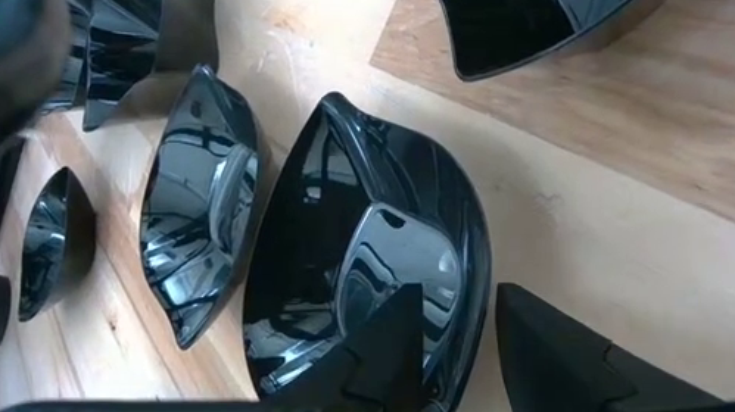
(1) Judging by the picture, is the small glossy dish at (x=59, y=227) right of the gripper or left of it?
Solution: Left
(2) Does moving the gripper forward 8 cm result in the fingertips stopping short of the small glossy dish at (x=59, y=227)? Reply YES or NO.
Solution: YES
